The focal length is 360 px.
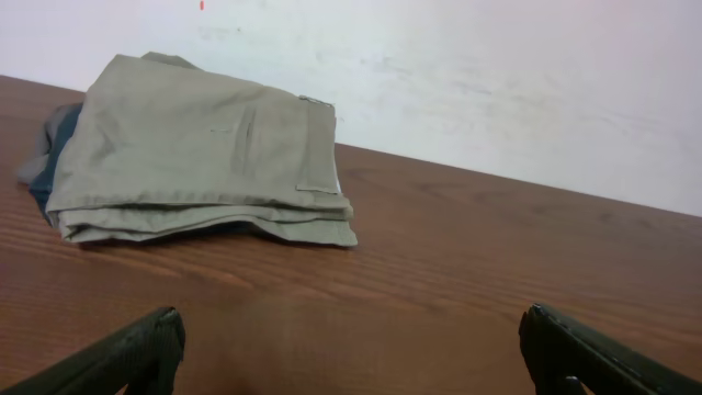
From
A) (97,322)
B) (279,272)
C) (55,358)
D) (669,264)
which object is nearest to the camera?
(55,358)

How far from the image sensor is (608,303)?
0.41 meters

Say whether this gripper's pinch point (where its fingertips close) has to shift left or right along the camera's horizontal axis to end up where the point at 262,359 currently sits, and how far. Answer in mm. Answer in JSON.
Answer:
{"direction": "left", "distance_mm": 65}

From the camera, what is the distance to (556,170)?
0.64 metres

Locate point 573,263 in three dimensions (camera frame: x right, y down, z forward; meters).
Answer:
(0.286, 0.085, 0.461)

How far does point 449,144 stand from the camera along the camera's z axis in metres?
0.61

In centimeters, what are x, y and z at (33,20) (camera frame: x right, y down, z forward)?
(-44.5, -24.8, 49.1)

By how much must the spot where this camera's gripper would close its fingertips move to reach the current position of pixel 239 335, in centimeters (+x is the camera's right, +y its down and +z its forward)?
(-8.5, 6.9, 17.2)

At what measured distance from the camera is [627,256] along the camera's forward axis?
0.51m

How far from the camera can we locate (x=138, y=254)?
31.1 centimetres

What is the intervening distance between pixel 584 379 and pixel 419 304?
27.7 cm

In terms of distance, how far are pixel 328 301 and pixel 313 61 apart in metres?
0.37

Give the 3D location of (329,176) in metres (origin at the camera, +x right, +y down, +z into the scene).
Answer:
(-0.027, -0.025, 0.401)

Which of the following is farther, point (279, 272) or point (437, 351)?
point (279, 272)

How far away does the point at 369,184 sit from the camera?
0.51 meters

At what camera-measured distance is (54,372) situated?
0.06 meters

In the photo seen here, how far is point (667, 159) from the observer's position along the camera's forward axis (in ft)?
2.10

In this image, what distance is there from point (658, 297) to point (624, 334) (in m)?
0.12

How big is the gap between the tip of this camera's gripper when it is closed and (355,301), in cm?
23.6

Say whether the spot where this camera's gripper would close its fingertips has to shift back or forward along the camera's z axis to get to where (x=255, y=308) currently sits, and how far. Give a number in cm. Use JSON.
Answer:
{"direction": "forward", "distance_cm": 19.6}

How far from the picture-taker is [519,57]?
541 millimetres

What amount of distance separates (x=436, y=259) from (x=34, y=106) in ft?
1.86

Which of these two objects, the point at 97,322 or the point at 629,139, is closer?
the point at 97,322

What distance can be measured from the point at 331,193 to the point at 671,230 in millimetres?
642

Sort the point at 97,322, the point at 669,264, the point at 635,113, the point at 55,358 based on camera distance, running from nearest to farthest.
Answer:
the point at 55,358 → the point at 97,322 → the point at 669,264 → the point at 635,113

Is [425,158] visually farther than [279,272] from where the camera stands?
Yes

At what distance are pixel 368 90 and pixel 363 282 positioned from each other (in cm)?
33.1
